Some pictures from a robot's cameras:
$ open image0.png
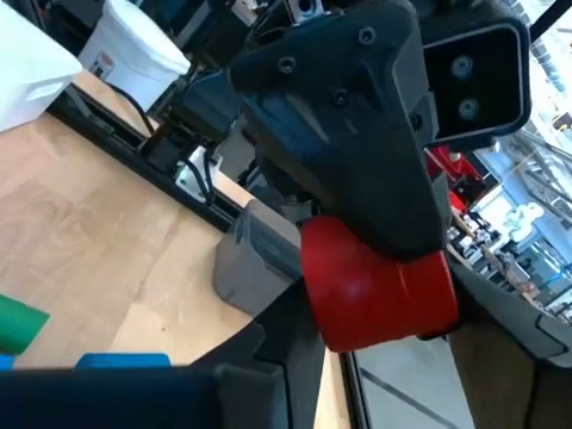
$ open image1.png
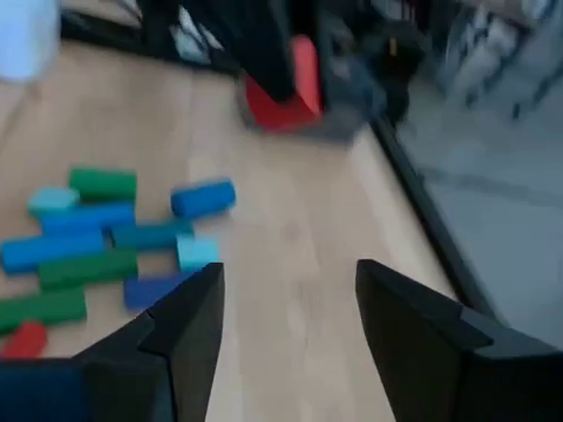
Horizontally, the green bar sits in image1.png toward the left.
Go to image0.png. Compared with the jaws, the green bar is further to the left in the image.
